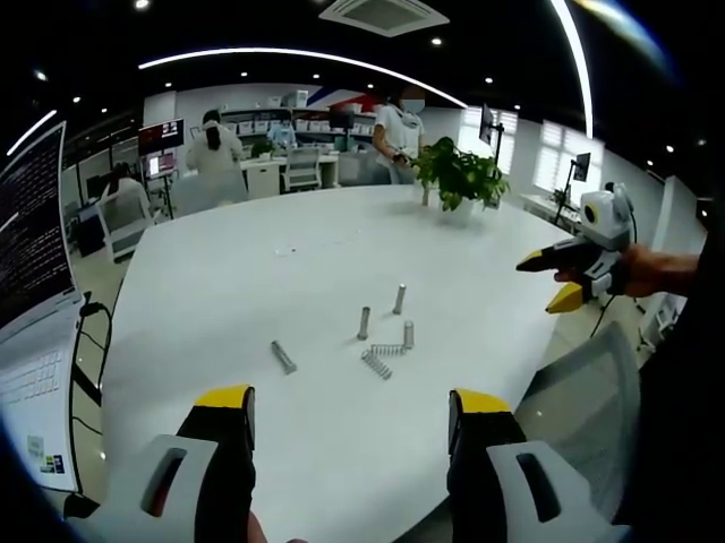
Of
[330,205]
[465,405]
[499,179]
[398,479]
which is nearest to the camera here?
[465,405]

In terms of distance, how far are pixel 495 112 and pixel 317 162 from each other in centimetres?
484.2

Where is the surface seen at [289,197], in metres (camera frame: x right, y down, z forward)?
(-0.320, -0.408, 1.069)

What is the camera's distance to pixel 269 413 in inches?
9.73

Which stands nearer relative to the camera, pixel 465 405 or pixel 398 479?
pixel 465 405

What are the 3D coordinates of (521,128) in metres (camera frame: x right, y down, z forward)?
(3.822, -3.558, 3.657)

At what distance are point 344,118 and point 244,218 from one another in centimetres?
380.6

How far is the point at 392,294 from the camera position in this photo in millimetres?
472

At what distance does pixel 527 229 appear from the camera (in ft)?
3.478

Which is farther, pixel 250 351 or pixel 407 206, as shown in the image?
pixel 407 206

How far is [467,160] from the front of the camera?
0.729 m

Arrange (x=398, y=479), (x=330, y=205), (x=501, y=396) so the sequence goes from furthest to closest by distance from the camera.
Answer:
(x=330, y=205), (x=501, y=396), (x=398, y=479)

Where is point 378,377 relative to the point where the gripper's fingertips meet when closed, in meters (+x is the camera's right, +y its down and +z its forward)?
(0.028, 0.072, 0.193)

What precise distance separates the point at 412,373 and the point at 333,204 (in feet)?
2.747

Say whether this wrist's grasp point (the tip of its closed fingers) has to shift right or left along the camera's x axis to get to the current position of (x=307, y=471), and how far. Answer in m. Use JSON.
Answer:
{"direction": "left", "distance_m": 0.055}

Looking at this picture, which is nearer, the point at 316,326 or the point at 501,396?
the point at 501,396

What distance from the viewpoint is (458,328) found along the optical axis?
0.398 meters

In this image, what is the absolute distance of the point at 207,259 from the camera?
539 mm

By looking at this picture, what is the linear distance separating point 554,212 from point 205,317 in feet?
11.507

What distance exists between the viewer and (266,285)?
0.467 meters

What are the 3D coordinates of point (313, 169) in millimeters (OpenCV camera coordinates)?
(-572, -1511, 2907)

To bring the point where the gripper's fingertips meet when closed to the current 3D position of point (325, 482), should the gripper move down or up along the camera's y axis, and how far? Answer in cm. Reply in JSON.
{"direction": "down", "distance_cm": 15.1}

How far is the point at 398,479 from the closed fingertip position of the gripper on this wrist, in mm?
175

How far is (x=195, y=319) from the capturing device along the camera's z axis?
36.2 cm

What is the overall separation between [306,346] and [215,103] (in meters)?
6.034

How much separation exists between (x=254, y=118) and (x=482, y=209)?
210.77 inches

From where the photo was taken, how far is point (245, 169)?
2.462 meters
